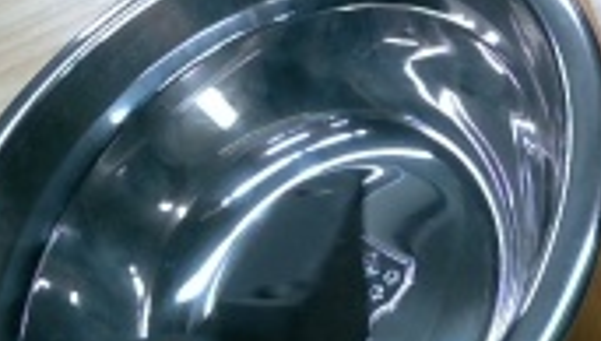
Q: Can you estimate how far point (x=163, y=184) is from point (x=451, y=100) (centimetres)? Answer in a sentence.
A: In the real scene, point (x=451, y=100) and point (x=163, y=184) are separated by 7.0 centimetres, point to point.
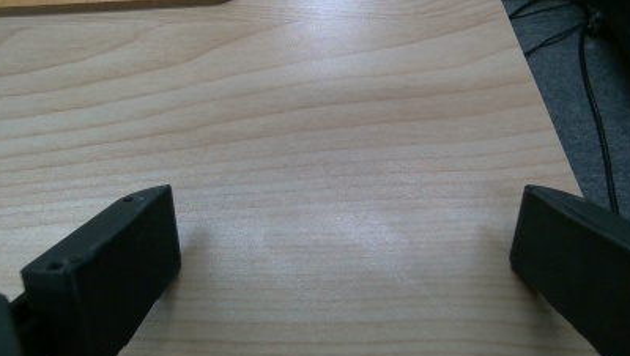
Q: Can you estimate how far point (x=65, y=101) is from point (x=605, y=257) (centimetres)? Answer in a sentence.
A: In the real scene, point (x=605, y=257) and point (x=65, y=101) are separated by 15.9 centimetres, point to point.
